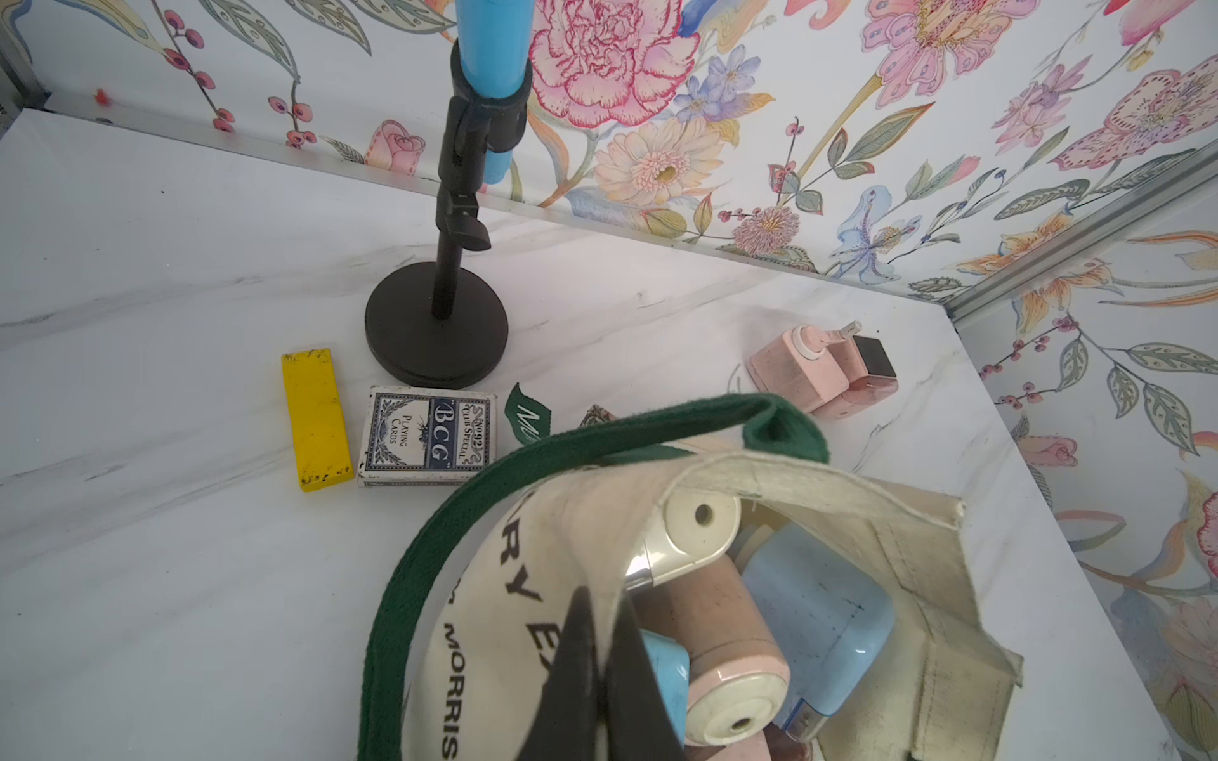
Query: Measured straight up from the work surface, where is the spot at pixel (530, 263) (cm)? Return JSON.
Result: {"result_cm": 0.0}
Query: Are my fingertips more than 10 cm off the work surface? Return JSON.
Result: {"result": true}
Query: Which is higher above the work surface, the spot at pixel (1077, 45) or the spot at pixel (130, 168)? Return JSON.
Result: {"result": "spot at pixel (1077, 45)"}
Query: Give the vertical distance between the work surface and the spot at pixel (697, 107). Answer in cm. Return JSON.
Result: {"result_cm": 13.7}
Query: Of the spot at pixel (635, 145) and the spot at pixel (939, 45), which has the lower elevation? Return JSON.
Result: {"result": "spot at pixel (635, 145)"}
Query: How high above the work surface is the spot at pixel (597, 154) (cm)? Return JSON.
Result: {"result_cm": 6.5}
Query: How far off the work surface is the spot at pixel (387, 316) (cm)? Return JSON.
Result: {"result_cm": 1.5}
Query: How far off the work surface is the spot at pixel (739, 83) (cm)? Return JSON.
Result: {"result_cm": 16.6}
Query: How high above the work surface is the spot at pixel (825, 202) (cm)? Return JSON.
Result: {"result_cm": 8.7}
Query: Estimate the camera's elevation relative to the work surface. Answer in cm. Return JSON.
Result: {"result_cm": 32.9}
